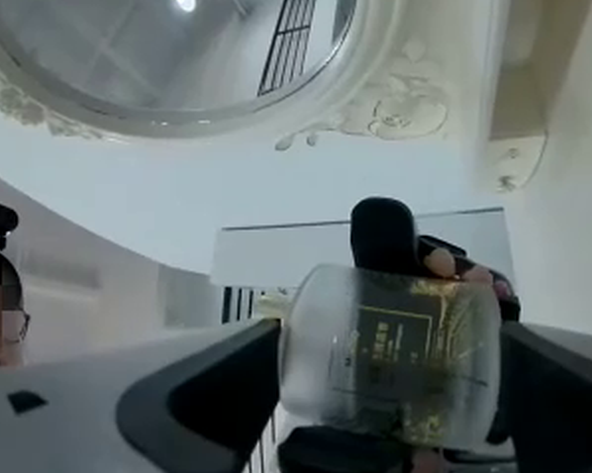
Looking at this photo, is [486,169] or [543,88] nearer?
[543,88]

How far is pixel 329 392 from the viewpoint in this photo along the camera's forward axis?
0.334ft

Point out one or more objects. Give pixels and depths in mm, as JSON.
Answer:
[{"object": "bottle", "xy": [391, 355], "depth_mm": 94}]

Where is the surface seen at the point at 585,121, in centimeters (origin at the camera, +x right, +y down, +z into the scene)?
(23.8, -8.8, 16.2)

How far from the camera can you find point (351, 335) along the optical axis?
0.329ft

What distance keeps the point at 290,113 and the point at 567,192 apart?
0.395m

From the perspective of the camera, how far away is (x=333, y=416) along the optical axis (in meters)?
0.103

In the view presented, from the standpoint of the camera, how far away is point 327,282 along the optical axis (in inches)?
4.48

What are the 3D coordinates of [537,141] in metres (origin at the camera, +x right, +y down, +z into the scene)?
(0.265, -0.098, 0.249)

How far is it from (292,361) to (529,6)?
346 mm

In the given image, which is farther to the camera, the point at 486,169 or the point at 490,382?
the point at 486,169

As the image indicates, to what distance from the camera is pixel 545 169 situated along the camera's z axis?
0.266 meters

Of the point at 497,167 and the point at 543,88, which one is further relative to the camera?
the point at 497,167

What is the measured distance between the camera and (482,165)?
303mm

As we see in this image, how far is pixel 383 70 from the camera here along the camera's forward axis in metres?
0.319

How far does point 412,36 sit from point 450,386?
32.4 centimetres

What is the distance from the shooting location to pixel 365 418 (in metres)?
0.098

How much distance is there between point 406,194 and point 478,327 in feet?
2.555
